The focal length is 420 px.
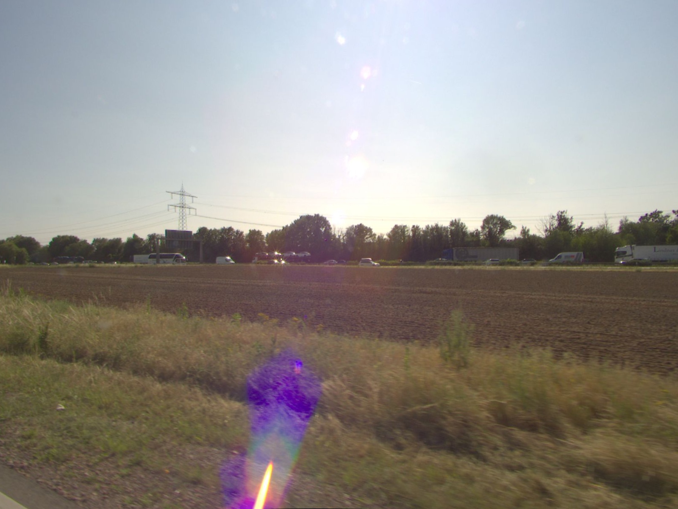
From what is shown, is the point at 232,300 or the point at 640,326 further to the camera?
the point at 232,300

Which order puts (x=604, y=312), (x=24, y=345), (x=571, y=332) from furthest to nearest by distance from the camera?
1. (x=604, y=312)
2. (x=571, y=332)
3. (x=24, y=345)

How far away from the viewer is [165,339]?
21.3 feet

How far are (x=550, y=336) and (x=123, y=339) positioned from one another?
9349 millimetres

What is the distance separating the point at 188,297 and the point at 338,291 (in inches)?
328

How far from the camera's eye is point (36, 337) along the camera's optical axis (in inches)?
295

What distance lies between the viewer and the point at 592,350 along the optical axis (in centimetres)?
886

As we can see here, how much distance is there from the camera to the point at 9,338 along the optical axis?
748 cm

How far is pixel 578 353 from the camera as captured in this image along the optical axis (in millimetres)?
8492

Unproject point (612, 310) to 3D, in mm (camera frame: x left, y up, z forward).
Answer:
(-10430, -2055, 16530)

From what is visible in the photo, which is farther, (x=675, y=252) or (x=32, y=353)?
(x=675, y=252)

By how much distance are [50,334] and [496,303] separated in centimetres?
1610

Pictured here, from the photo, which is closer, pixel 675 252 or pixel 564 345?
pixel 564 345

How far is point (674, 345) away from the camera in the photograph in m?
9.45

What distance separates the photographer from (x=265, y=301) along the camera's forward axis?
16774 millimetres

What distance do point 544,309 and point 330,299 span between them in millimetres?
8393

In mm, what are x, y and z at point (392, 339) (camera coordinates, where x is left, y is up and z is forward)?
(-1178, -1848, 9422)

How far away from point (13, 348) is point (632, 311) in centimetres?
1920

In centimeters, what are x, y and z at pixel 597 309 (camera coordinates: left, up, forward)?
(-995, -204, 1667)

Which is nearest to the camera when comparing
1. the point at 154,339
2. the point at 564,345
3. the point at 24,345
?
the point at 154,339

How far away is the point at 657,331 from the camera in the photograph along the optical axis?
11513 millimetres

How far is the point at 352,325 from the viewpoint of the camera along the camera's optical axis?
11140mm

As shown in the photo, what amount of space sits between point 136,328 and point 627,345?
1010 cm
